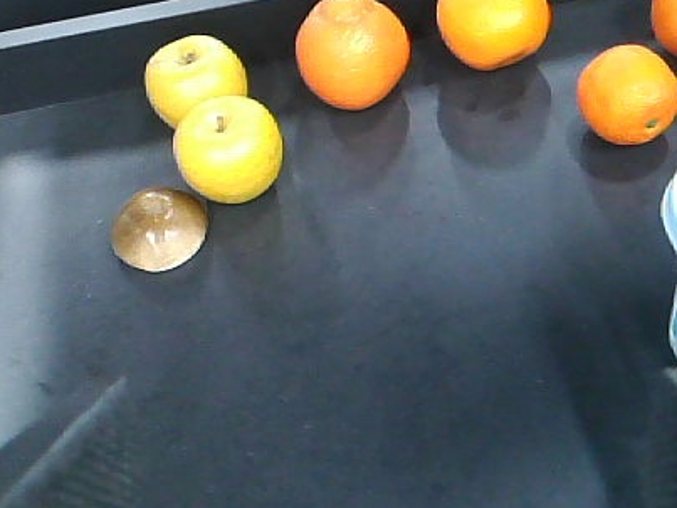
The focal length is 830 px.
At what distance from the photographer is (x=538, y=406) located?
0.528 m

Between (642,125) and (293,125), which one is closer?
(642,125)

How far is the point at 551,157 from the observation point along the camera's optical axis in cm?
65.3

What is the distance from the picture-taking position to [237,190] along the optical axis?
0.634 m

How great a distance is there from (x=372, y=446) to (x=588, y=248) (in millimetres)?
215

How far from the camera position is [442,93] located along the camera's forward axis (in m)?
0.712

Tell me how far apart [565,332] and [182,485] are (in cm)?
26.6

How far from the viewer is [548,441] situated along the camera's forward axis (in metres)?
0.514

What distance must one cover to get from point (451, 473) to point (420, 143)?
0.281 meters

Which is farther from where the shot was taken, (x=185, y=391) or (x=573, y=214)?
(x=573, y=214)

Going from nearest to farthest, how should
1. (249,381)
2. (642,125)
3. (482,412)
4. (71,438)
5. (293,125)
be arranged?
(71,438), (482,412), (249,381), (642,125), (293,125)

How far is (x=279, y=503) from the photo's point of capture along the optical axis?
513 millimetres

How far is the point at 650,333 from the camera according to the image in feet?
1.801

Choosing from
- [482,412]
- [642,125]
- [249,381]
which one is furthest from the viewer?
[642,125]

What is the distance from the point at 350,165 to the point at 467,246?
0.126m

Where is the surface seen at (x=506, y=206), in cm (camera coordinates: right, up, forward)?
(12.9, 3.6, 62.9)

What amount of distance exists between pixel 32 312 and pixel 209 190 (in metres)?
0.153

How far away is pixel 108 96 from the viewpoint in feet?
2.505

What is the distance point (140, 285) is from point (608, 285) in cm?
33.9

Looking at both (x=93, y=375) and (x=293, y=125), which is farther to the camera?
(x=293, y=125)

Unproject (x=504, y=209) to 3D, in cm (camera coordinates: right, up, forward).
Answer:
(12.7, 3.4, 62.7)

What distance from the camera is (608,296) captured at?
1.868 ft

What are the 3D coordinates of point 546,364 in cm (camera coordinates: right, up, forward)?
(13.8, -7.3, 54.5)
